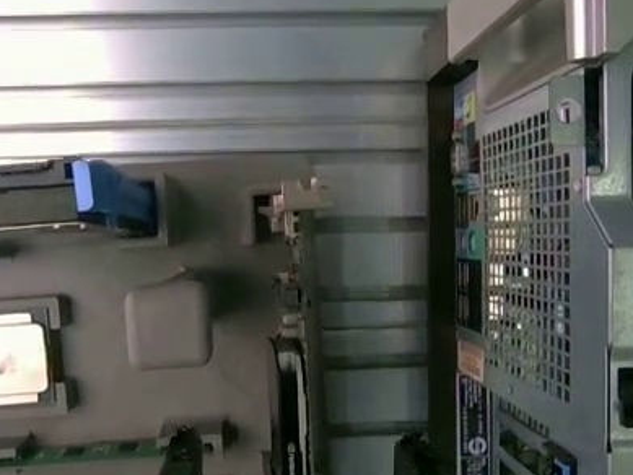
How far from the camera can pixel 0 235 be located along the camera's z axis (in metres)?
0.21

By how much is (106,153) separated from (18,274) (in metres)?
0.08

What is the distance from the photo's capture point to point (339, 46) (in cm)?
37.3

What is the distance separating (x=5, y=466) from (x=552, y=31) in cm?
32.5

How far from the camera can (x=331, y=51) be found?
373mm

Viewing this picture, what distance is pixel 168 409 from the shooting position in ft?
1.17

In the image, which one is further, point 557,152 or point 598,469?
point 557,152

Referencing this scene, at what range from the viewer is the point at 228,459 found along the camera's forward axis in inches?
14.15

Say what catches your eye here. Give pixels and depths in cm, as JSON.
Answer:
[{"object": "gpu", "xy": [292, 431], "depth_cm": 29.0}, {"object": "case wall", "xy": [547, 186], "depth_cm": 25.5}]

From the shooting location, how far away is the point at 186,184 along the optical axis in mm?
358

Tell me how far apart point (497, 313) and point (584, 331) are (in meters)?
0.08

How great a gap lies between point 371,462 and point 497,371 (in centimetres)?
11.2

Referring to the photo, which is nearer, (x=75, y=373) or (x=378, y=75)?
(x=75, y=373)

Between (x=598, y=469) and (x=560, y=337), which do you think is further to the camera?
(x=560, y=337)

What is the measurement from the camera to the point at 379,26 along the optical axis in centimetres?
37.5

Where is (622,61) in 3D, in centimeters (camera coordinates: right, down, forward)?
(10.5, -6.1, 22.9)

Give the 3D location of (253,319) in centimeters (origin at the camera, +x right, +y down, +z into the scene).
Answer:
(-3.7, 4.7, 36.3)

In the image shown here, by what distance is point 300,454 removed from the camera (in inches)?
11.44
